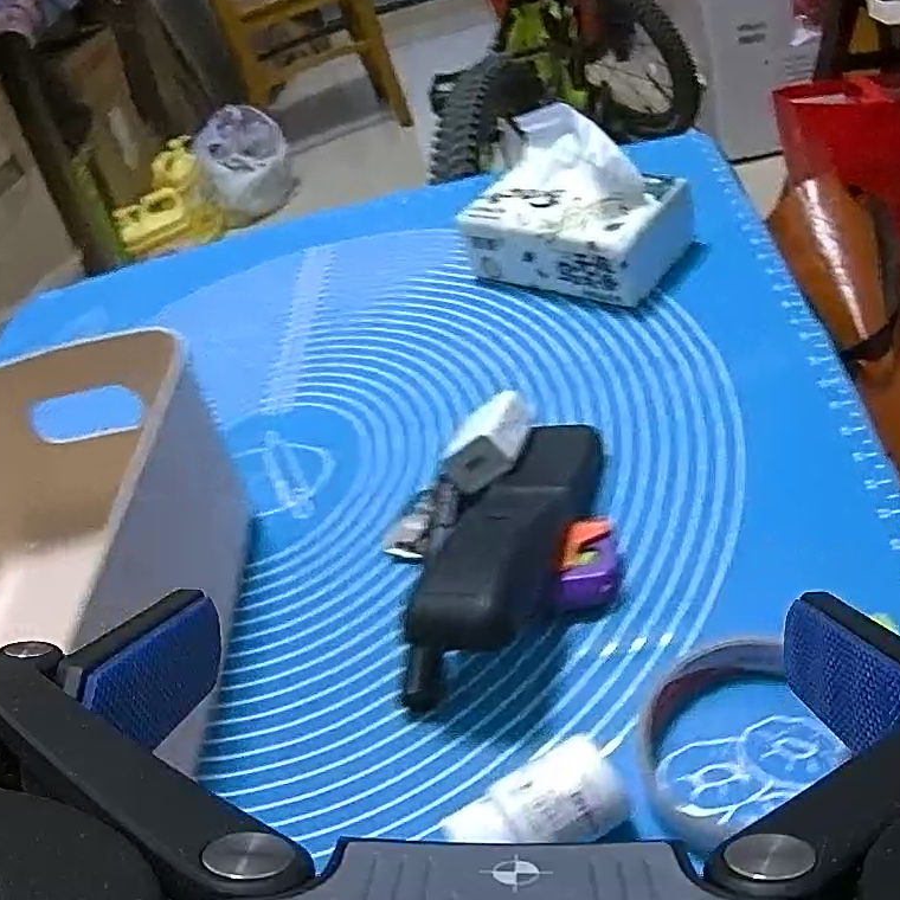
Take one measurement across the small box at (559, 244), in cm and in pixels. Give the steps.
Real span ≈ 15.1 cm
Endpoints: (468, 249), (691, 239)
Span in pixels = √((691 - 468)² + (249 - 239)²) = 223 px
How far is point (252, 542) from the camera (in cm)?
46.9
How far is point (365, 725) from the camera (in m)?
0.36
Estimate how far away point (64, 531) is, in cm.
49.9
